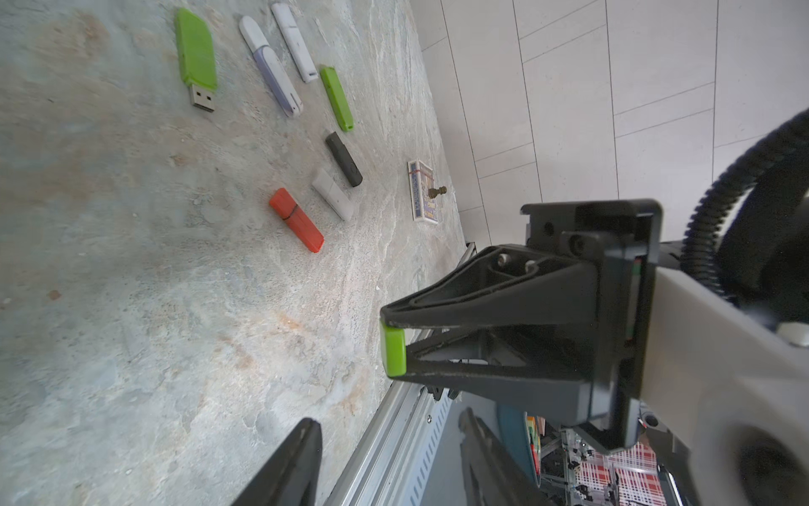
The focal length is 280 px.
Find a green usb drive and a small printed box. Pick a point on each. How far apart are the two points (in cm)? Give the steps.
Green usb drive: at (195, 43), depth ≈ 17.2 cm
Small printed box: at (419, 173), depth ≈ 41.6 cm
Offset in the image plane ≈ 15.9 cm
Depth offset = 41.6 − 17.2 = 24.4 cm
Straight-line distance = √(offset in the image plane² + depth offset²) = √(15.9² + 24.4²) = 29.1 cm
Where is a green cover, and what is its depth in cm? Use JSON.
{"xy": [392, 346], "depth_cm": 12.1}
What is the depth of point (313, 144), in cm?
25.9
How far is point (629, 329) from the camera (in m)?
0.117
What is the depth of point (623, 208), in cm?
11.1
